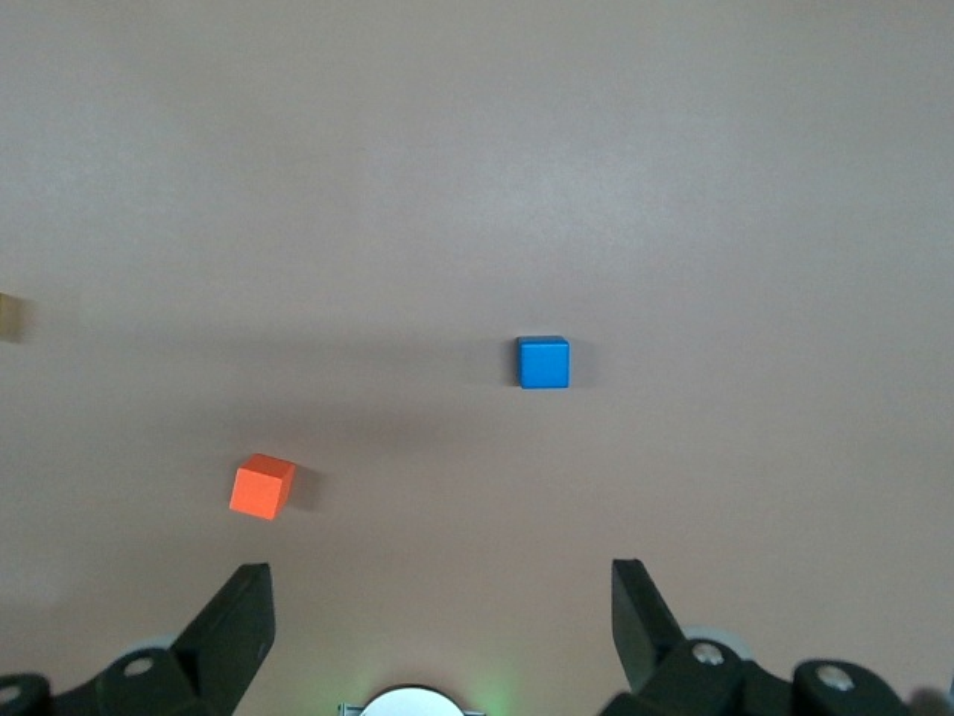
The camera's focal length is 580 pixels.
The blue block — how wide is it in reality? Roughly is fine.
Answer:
54 millimeters.
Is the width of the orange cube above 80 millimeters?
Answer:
No.
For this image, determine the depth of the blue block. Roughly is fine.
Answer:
596 millimeters.
